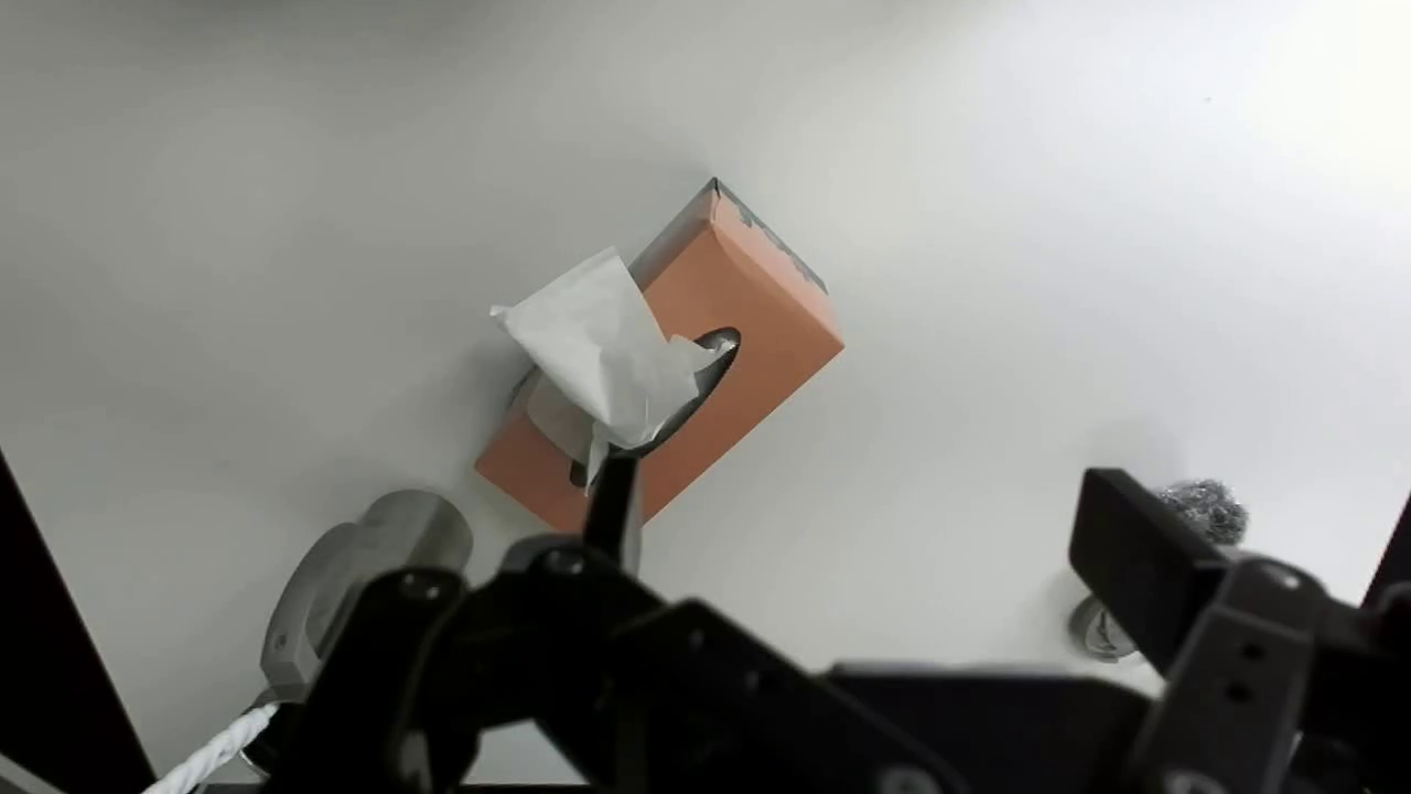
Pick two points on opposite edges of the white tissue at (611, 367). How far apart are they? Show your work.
Real span ≈ 9.8 cm
Edges: (538, 291), (664, 423)
Span in pixels = √((664 - 538)² + (423 - 291)²) = 182 px
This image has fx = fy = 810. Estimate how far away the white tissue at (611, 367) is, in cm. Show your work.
Distance = focal length × real span / span in pixels = 810 × 9.8 / 182 = 43.6 cm
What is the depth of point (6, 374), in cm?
65.4
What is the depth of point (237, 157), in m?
0.575
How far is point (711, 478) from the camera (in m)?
0.694
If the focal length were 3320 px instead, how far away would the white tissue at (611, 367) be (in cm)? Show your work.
Distance = focal length × real span / span in pixels = 3320 × 9.8 / 182 = 178.8 cm
